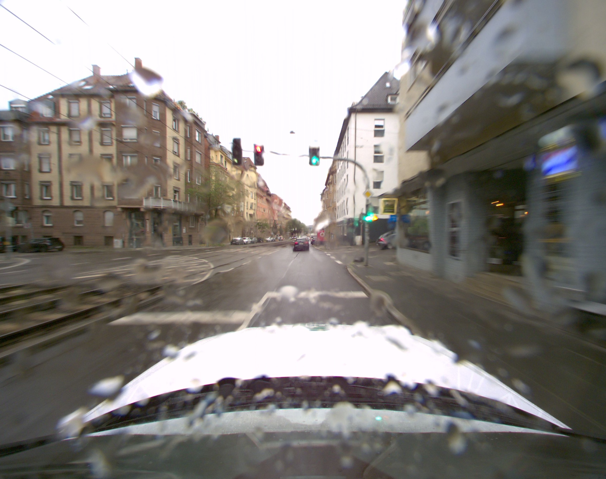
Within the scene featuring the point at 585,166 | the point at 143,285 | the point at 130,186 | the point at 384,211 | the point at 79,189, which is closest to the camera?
the point at 585,166

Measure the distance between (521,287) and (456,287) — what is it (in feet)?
4.90

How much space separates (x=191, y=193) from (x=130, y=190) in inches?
276

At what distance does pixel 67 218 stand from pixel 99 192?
202 inches

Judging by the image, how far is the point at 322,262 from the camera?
13151 millimetres

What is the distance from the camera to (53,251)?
82.7ft

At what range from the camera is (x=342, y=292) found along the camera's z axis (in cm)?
642

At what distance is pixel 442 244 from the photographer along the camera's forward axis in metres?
7.54

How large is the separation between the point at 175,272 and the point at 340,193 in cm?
3086

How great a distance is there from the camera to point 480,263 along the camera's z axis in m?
6.46

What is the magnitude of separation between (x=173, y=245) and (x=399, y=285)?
31.2 meters

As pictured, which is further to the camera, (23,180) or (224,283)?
(23,180)

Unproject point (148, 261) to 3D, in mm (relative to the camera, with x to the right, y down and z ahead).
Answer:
(-10126, 1476, 14442)

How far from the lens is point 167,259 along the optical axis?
14.9m

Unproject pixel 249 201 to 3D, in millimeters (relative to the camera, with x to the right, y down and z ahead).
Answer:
(-16805, -10509, 65736)

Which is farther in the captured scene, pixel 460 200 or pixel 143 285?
pixel 143 285

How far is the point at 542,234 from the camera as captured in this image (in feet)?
14.1

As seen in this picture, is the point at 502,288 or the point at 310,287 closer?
the point at 502,288

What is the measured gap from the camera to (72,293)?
673 centimetres

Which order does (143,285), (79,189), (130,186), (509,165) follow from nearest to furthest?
(509,165) → (143,285) → (130,186) → (79,189)

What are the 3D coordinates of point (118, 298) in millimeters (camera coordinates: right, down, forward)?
(-5329, 1671, 6415)

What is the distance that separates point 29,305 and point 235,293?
4886 millimetres

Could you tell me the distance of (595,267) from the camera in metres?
3.40
